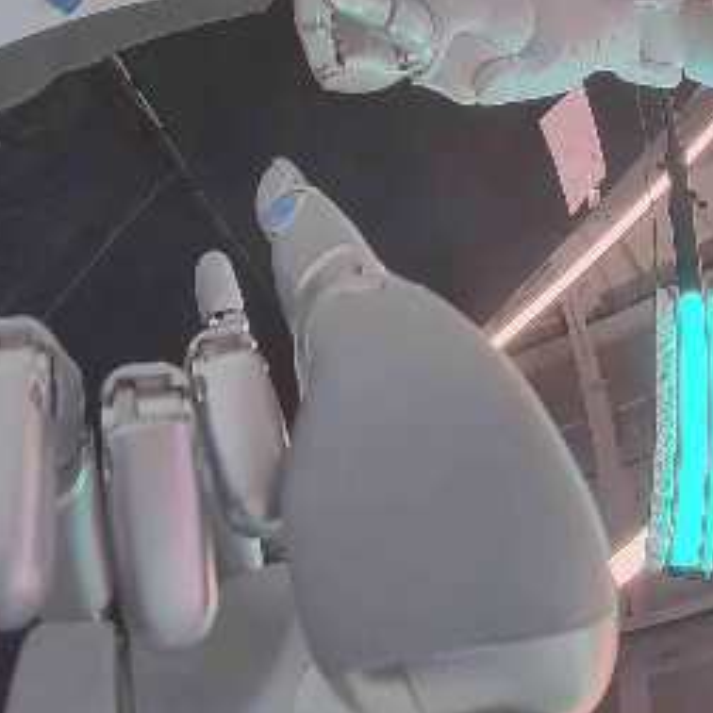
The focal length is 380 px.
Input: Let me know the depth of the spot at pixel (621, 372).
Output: Approx. 265.8 cm
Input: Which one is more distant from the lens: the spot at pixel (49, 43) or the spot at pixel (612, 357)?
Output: The spot at pixel (612, 357)
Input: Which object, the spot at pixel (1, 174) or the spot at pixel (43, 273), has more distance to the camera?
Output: The spot at pixel (43, 273)
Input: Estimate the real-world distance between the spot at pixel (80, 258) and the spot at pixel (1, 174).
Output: Approx. 25.2 cm
